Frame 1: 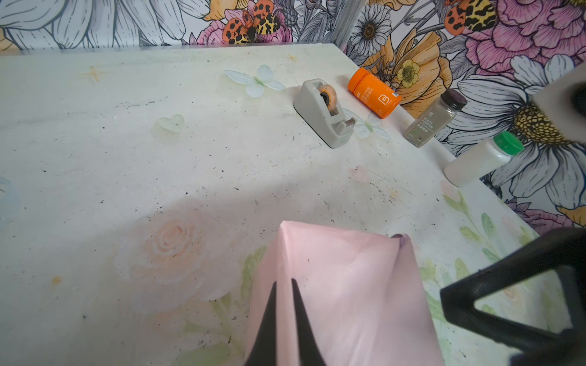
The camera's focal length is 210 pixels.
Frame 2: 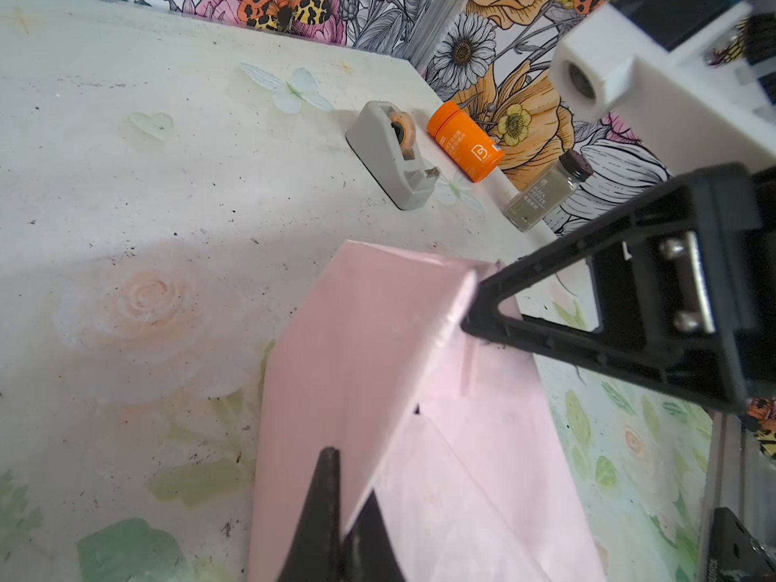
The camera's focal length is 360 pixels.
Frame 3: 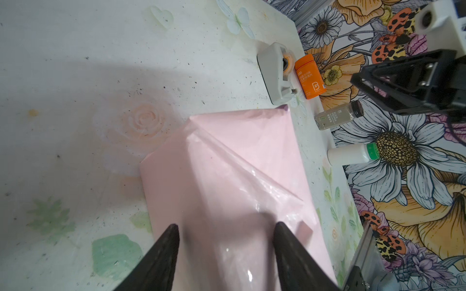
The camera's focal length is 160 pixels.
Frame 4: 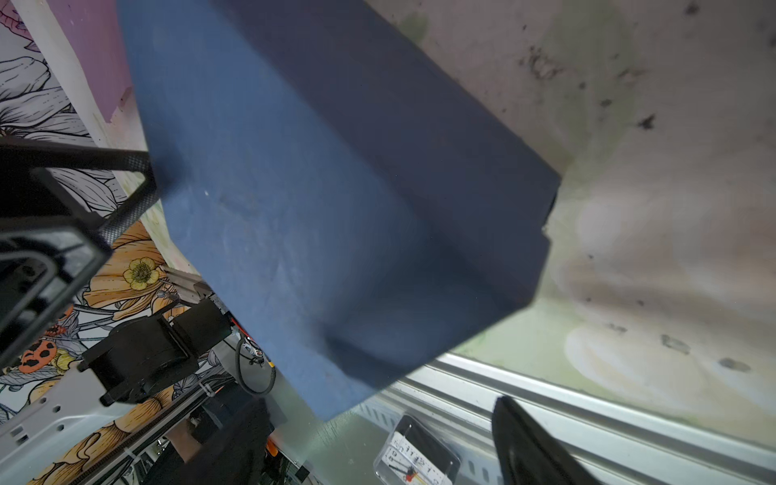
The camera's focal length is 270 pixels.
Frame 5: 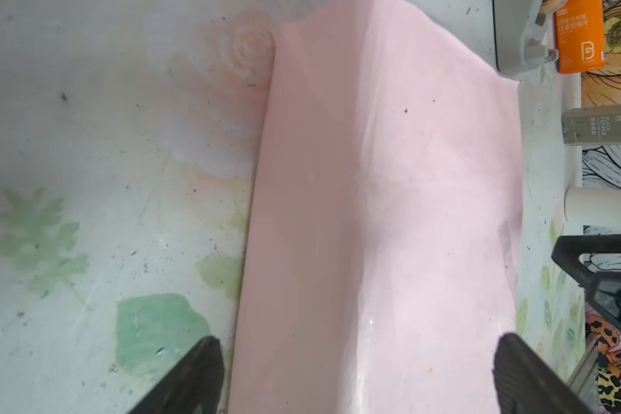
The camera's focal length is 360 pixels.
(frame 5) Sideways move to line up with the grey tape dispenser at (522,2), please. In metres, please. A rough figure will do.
Right 0.16 m
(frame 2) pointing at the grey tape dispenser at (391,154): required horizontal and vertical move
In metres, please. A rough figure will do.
Right 0.06 m, then up 0.01 m
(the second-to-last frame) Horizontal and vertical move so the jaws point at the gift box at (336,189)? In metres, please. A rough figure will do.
Left 0.01 m, then up 0.07 m
